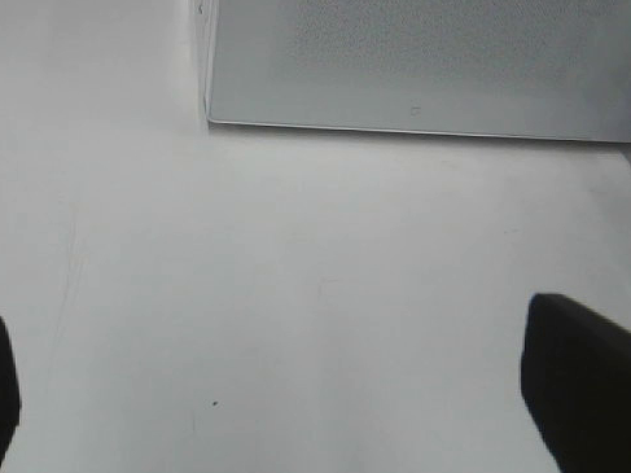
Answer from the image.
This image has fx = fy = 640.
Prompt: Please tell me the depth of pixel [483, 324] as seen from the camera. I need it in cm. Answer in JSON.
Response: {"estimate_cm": 38.1}

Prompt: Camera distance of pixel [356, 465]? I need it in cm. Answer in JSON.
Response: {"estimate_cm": 31.8}

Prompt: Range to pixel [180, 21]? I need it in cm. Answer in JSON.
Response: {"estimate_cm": 54.0}

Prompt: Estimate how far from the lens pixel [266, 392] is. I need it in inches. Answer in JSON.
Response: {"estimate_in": 13.2}

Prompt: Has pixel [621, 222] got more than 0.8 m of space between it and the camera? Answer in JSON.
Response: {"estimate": false}

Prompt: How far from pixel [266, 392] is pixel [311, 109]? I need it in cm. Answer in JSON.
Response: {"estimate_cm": 20.2}

